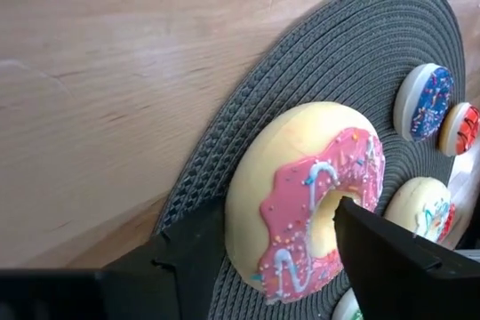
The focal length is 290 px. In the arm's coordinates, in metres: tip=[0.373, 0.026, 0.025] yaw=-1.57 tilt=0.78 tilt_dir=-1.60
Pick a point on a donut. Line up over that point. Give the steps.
Donut: at (312, 161)
Going straight down, the gripper lands at: (284, 212)
Error right in the picture ≈ 0.002 m
Error up in the picture ≈ 0.023 m
Picture right, in the arm's axes = (cos(yaw), sin(yaw)) = (cos(-1.57), sin(-1.57)) = (0.001, -1.000)
Picture up, in the arm's axes = (-sin(yaw), cos(yaw)) = (1.000, 0.001)
Move = error right · picture right + error up · picture up = 0.002 · (0.001, -1.000) + 0.023 · (1.000, 0.001) = (0.023, -0.002) m
Goal = tip + move = (0.373, 0.026) + (0.023, -0.002) = (0.396, 0.024) m
Distance to move = √(0.023² + (-0.002)²) = 0.023 m
Lined up already (within 0.02 m)? 0.023 ≥ 0.02, so no
